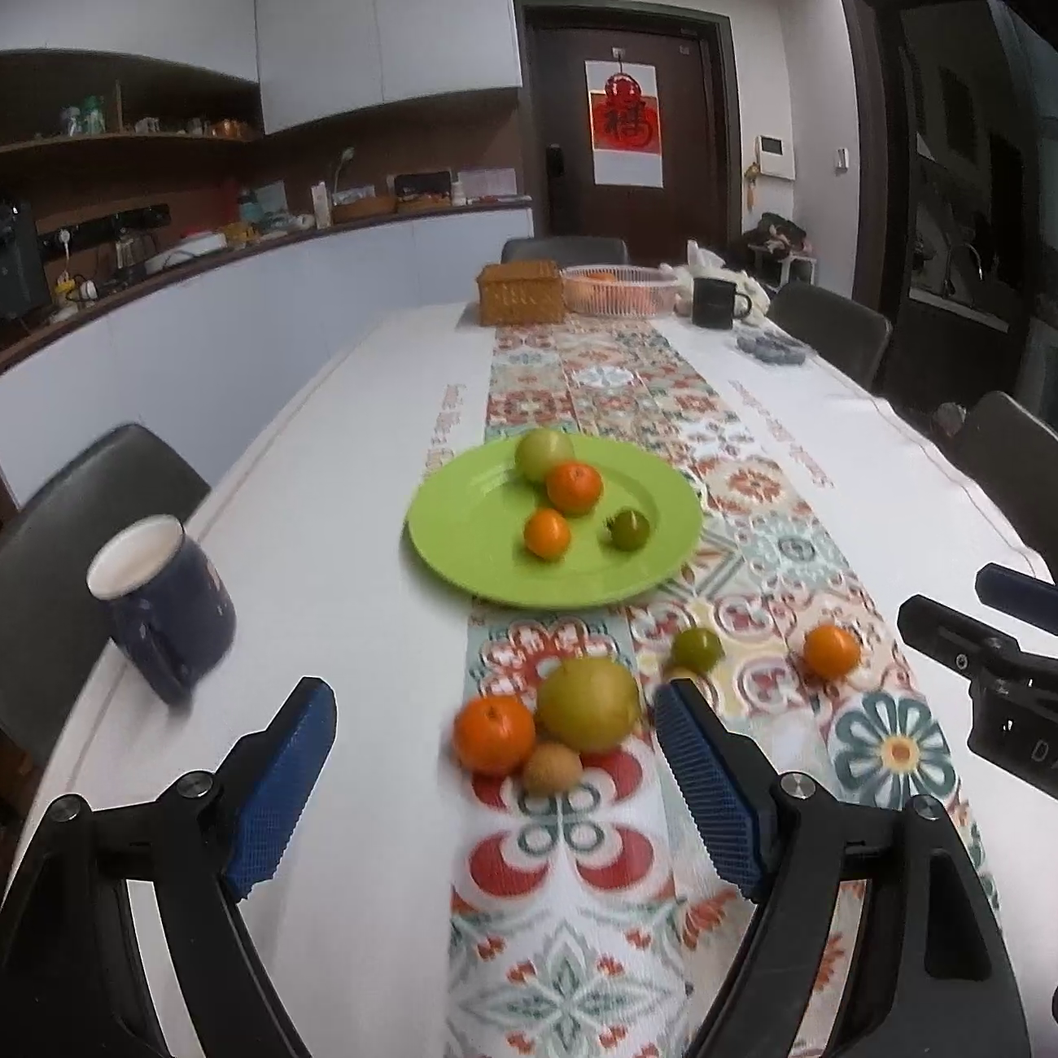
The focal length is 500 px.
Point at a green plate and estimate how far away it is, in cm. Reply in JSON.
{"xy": [467, 516], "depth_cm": 39.2}
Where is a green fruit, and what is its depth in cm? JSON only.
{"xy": [589, 703], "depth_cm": 21.5}
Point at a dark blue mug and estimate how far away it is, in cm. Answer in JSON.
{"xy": [164, 596], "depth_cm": 25.1}
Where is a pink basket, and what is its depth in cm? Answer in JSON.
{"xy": [621, 291], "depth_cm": 85.4}
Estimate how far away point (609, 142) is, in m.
1.688
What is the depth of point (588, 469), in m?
0.372
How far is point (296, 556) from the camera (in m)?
0.385
